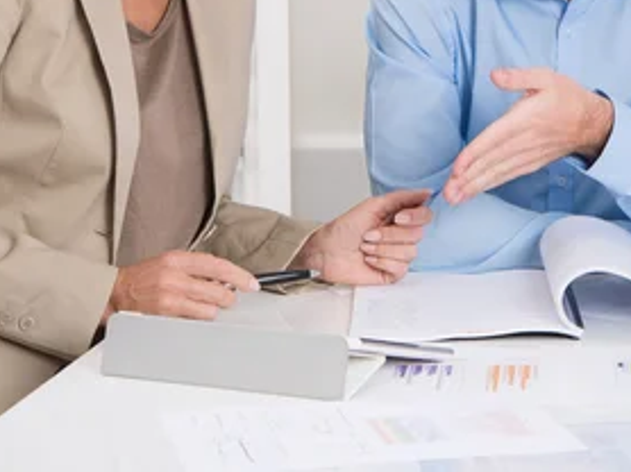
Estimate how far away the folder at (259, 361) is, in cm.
157.3
